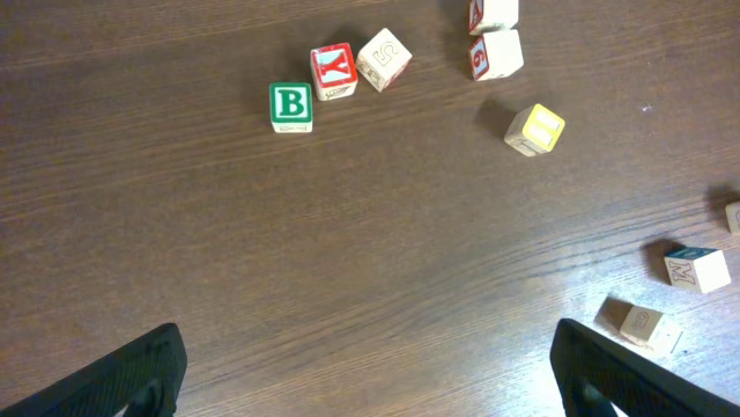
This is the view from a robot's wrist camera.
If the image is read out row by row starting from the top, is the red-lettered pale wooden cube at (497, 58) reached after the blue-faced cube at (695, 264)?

no

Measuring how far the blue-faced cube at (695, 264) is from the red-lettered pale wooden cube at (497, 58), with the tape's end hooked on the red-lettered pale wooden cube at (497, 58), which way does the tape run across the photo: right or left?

right

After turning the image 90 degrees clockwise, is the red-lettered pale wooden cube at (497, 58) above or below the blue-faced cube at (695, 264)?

above

